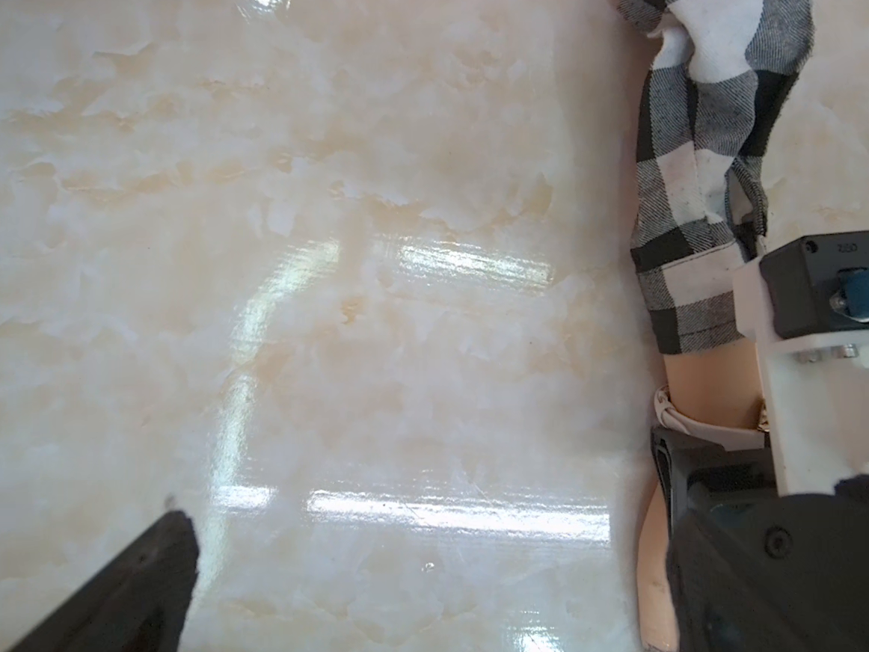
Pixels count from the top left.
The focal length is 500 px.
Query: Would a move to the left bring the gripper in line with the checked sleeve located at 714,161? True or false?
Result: False.
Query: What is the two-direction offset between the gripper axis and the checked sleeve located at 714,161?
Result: 0.123 m to the right and 0.020 m up.
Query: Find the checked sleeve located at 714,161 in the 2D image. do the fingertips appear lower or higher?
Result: Lower.
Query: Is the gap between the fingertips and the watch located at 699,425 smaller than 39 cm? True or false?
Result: True.
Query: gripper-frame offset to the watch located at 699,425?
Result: 0.120 m to the right, 0.084 m down and 0.111 m forward.
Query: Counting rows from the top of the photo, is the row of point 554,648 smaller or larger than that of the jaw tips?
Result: Larger.
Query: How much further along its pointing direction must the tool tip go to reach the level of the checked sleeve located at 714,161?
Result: 0.157 m.
